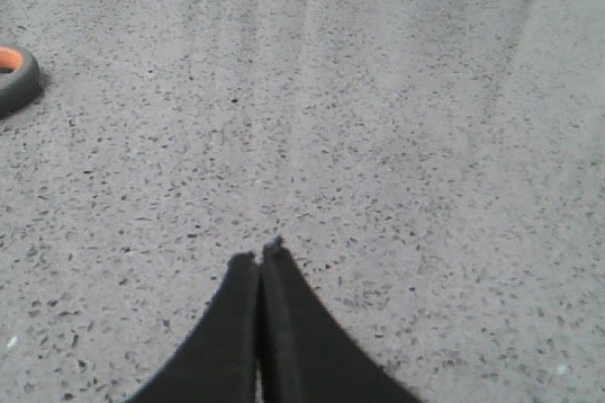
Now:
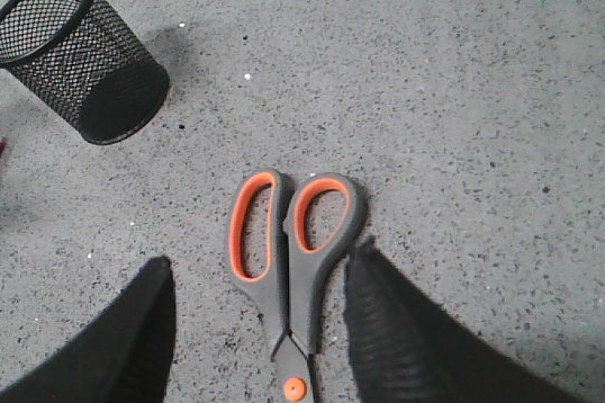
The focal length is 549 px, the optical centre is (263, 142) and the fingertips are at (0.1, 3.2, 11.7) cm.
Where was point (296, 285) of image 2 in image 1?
out of view
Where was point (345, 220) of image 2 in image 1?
[1, 83]
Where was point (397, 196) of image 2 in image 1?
[82, 86]
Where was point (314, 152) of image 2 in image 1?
[2, 43]
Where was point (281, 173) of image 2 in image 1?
out of view
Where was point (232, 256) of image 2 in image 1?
out of view
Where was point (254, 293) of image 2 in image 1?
out of view
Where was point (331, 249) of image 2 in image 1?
out of view
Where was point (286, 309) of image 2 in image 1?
out of view
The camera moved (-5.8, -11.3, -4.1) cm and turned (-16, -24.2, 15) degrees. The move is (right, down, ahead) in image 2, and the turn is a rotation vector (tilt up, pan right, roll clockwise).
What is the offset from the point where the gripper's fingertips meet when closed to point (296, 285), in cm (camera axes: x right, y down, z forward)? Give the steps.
Same point in image 1: out of view, so can't triangulate
Depth ≈ 26.9 cm
Right of the camera = (x − centre x) × depth ÷ focal length = (296 − 263) × 26.9 ÷ 549 = 1.6 cm
Down from the camera = (y − centre y) × depth ÷ focal length = (285 − 142) × 26.9 ÷ 549 = 7.0 cm
From the fingertips = (right, down, depth) − fingertips = (1.6, 7.0, 26.9) − (0.1, 3.2, 11.7) = (1.5, 3.8, 15.2) cm
Would the fingertips close on that exact spot? no
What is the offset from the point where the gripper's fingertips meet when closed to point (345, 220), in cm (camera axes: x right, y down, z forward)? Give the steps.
Same point in image 1: (1, 83)
Lens distortion: small
Corrected for the turn = (1, 83) rotated by (16, 24.2, -15) degrees = (217, -27)
Shift in y = -27 − 220 = -247 px
Pixels from centre = -27 − 142 = -169 px
Depth = (focal length × move down − pixels from centre × move ahead) ÷ shift = (549 × (-11.3) − (-169) × (-4.1)) ÷ (-247) = (-6203.7 − 692.9) ÷ (-247) = -6896.6 ÷ (-247) = 27.9 cm
Right of the camera = (x − centre x) × depth ÷ focal length = (345 − 263) × 27.9 ÷ 549 = 4.2 cm
Down from the camera = (y − centre y) × depth ÷ focal length = (220 − 142) × 27.9 ÷ 549 = 4.0 cm
From the fingertips = (right, down, depth) − fingertips = (4.2, 4.0, 27.9) − (0.1, 3.2, 11.7) = (4.1, 0.8, 16.2) cm
Would the fingertips close on that exact spot? no
